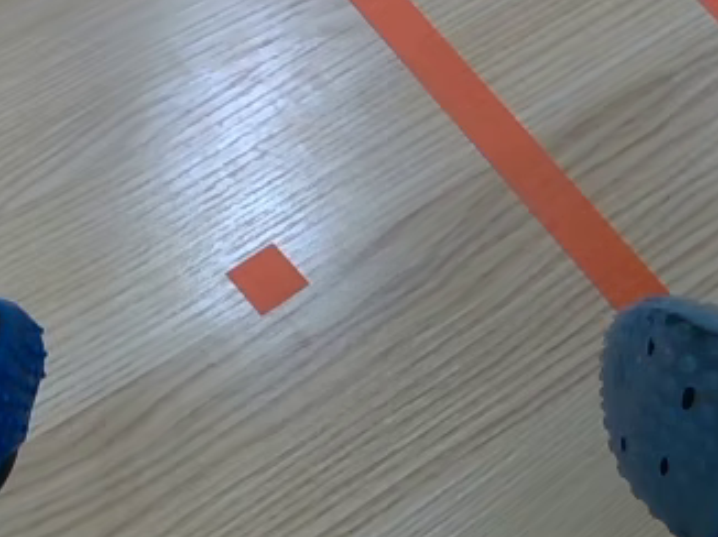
Between the spot at pixel (x=390, y=496) and the spot at pixel (x=670, y=245), the one that lies farther from the camera is the spot at pixel (x=670, y=245).
The distance from the camera to the spot at pixel (x=316, y=395) comes out to 28 cm.
Along the camera's viewing axis, the spot at pixel (x=465, y=502) is 27 cm out.
